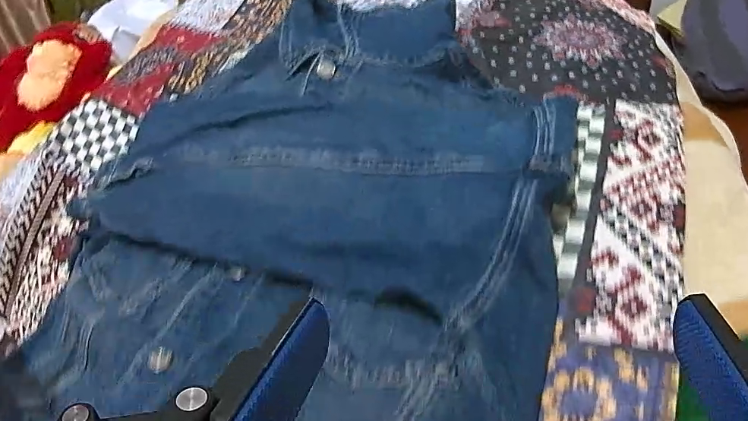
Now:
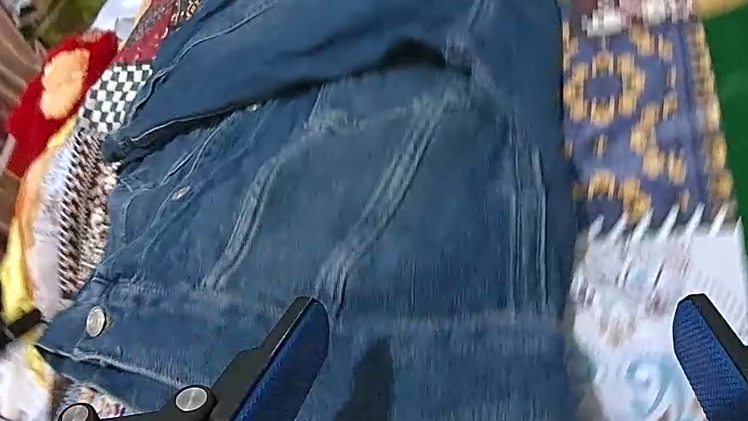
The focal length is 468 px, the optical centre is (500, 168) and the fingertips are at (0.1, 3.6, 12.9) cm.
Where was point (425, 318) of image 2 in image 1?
out of view
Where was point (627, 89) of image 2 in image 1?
[598, 414]
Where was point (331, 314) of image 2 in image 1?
out of view
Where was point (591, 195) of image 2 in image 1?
out of view
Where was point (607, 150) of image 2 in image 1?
out of view
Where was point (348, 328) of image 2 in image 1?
out of view
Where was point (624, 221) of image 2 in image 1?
out of view
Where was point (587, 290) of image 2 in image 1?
out of view
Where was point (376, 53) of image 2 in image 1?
[375, 288]
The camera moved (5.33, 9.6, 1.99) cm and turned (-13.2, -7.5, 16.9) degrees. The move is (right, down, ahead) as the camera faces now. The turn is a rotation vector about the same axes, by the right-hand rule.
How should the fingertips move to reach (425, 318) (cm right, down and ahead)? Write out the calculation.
Same point in image 1: out of view, so can't triangulate
Depth by eye ≈ 13.9 cm
Right of the camera ≈ -2.3 cm
Down from the camera ≈ 4.7 cm
From the fingertips = (right, down, depth) - fingertips = (-2.3, 4.7, 13.9) - (0.1, 3.6, 12.9) = (-2.4, 1.1, 1.0) cm
Between the fingers? maybe
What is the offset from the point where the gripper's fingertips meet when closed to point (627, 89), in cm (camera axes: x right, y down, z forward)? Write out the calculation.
Same point in image 1: (598, 414)
Lens distortion: too large to triangulate
Depth by eye ≈ 22.7 cm
Right of the camera ≈ 6.4 cm
Down from the camera ≈ -4.0 cm
From the fingertips = (right, down, depth) - fingertips = (6.4, -4.0, 22.7) - (0.1, 3.6, 12.9) = (6.3, -7.6, 9.8) cm
Between the fingers? no
